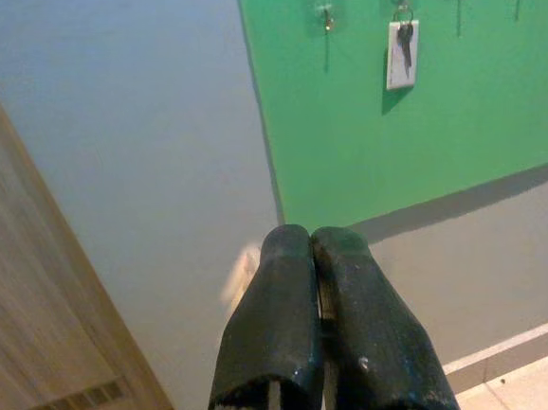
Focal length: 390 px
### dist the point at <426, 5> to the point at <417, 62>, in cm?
6.9 cm

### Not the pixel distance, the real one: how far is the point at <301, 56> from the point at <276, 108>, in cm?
7.0 cm

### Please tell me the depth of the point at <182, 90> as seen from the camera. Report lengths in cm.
46.3 cm

